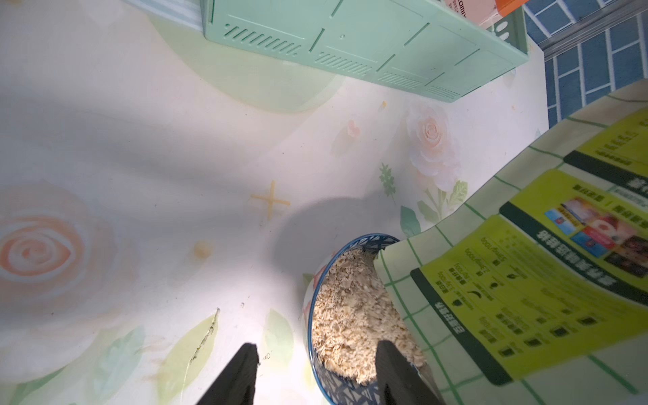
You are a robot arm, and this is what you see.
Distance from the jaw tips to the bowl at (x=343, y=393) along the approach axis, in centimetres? The bowl at (x=343, y=393) is 4.0 centimetres ahead.
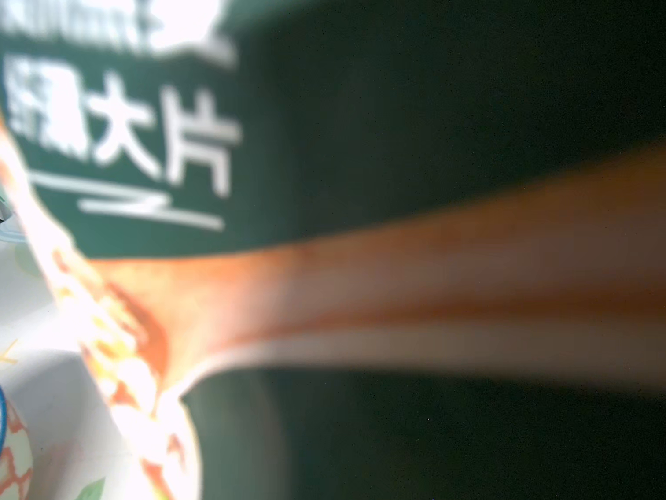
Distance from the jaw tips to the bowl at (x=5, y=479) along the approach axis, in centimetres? The bowl at (x=5, y=479) is 0.7 centimetres ahead.
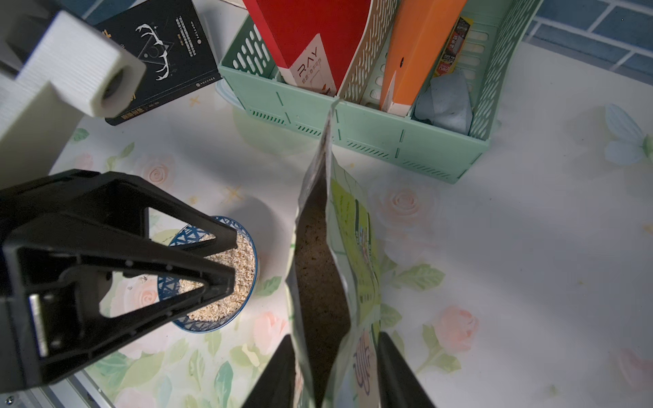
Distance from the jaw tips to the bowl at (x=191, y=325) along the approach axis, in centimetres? The bowl at (x=191, y=325) is 11.1 centimetres ahead.
